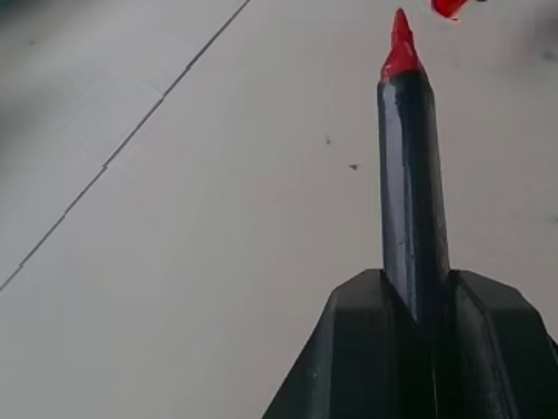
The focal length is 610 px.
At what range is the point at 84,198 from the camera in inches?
11.00

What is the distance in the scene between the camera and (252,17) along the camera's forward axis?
13.35 inches

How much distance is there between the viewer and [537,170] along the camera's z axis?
195 millimetres

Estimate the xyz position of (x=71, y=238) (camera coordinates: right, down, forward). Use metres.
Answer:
(-0.083, 0.012, 0.262)

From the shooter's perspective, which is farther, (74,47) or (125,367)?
(74,47)

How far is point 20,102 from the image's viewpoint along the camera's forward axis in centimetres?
36.6

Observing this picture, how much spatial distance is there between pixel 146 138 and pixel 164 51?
7.5 cm

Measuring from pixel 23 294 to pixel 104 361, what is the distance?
0.196 feet

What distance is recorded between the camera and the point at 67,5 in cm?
44.4

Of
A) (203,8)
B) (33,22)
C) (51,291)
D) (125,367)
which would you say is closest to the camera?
(125,367)

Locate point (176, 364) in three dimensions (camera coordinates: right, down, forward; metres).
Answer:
(-0.031, 0.048, 0.194)

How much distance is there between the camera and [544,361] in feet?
0.210

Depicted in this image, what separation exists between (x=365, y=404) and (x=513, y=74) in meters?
0.201

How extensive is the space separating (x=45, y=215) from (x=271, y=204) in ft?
0.362

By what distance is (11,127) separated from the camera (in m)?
0.350

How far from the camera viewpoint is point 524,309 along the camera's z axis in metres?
0.071

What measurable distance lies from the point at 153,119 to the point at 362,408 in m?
0.259

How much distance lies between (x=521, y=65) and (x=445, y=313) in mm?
179

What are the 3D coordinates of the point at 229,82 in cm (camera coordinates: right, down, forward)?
(-2.3, -6.0, 30.2)

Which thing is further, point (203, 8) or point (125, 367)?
point (203, 8)

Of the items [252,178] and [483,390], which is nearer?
[483,390]

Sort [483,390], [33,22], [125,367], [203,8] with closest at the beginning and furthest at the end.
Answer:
[483,390], [125,367], [203,8], [33,22]

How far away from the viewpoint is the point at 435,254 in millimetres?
92
